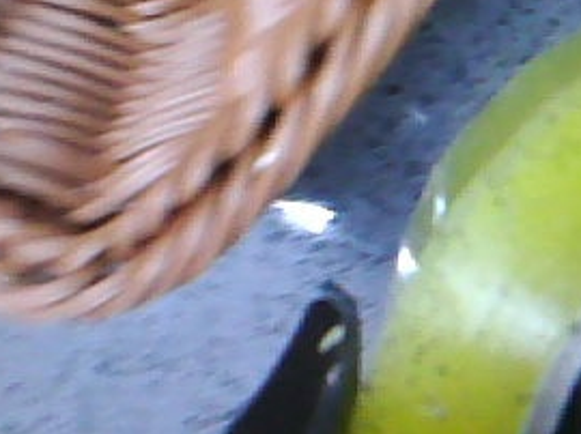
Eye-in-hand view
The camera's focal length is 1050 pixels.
Need depth of pixel (153, 91) from the camera.
About 0.185 metres.
Am I right that pixel (46, 267) is closer to the camera than pixel (534, 370), or not? True or false?
False.
What's the distance to pixel (498, 78) from the camera position?
About 0.208 metres.
How far off is pixel (315, 316) from whoever took this picture?
About 0.115 metres.
I want to know how far pixel (125, 160) is from the camera.
About 0.171 metres.
Where along the depth axis is pixel (394, 31), counting from the camera?
About 0.146 metres.
